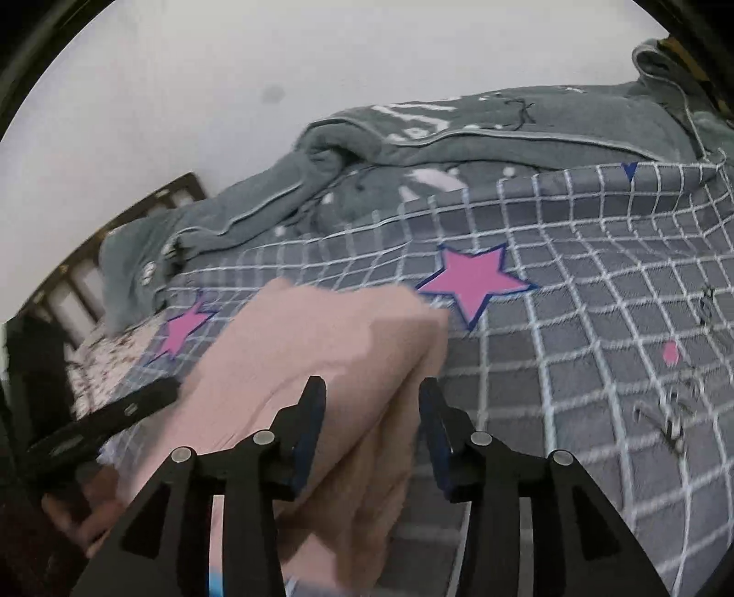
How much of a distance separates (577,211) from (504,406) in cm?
25.2

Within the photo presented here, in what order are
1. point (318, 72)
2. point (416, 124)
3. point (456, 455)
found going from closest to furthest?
point (456, 455) < point (416, 124) < point (318, 72)

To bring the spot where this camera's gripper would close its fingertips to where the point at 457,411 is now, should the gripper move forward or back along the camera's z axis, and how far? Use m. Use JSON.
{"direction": "back", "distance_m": 0.037}

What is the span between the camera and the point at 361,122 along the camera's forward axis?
363 mm

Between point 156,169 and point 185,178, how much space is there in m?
0.148

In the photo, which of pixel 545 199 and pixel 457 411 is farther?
pixel 545 199

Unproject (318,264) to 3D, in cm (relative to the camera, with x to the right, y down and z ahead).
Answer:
(-8.1, -7.3, 41.4)

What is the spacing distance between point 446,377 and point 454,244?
0.181 m

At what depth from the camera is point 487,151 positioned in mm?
301

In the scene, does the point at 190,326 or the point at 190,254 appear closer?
the point at 190,326

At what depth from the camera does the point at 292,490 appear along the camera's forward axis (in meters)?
0.064

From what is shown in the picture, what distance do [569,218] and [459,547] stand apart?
0.336 meters

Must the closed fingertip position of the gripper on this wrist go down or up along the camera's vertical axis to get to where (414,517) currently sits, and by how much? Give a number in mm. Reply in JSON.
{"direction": "down", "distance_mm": 70}

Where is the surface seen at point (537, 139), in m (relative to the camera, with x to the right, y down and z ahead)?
(0.208, -0.218, 0.261)

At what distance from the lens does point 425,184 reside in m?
0.341

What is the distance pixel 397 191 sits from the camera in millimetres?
357

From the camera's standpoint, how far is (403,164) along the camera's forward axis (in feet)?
1.187

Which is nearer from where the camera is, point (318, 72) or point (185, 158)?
point (318, 72)

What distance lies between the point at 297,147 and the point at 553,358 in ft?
1.550

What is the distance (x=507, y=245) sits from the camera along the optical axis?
0.284 metres

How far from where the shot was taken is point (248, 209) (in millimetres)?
478

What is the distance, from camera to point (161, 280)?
0.566m

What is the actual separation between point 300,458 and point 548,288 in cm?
23.7

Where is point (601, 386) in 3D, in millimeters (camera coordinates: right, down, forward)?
(141, 45, 127)

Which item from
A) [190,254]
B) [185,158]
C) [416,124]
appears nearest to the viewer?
[416,124]

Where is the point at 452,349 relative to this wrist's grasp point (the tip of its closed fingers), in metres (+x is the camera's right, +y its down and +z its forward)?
(0.062, -0.008, 0.088)

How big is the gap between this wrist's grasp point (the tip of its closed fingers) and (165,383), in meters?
0.133
